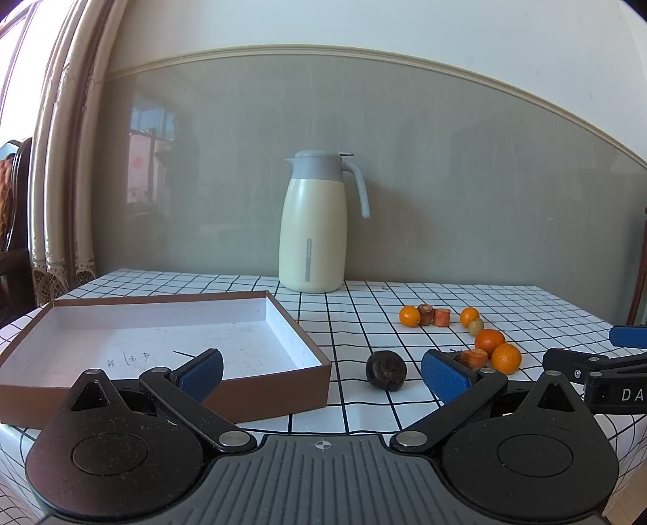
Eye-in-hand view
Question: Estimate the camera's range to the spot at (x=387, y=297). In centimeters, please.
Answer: 59.0

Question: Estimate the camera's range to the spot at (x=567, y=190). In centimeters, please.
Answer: 68.1

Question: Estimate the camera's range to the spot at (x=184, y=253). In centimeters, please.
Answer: 68.5

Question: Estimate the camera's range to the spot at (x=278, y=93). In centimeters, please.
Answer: 60.8

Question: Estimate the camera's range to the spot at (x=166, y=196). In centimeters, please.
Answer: 65.2

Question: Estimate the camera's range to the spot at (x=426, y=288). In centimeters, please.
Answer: 66.5

